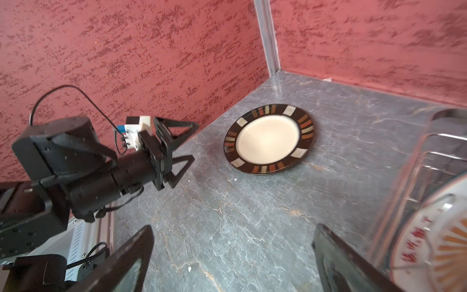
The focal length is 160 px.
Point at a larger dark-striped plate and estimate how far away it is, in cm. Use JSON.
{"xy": [248, 161], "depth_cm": 38.5}
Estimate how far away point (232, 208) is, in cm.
34.2
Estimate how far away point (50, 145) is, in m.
0.19
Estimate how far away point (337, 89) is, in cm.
45.6
